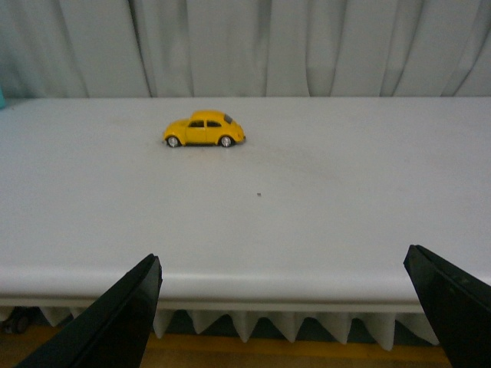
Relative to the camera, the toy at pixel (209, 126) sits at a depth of 18.7 inches.
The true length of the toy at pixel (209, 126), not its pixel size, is 4.7 inches.
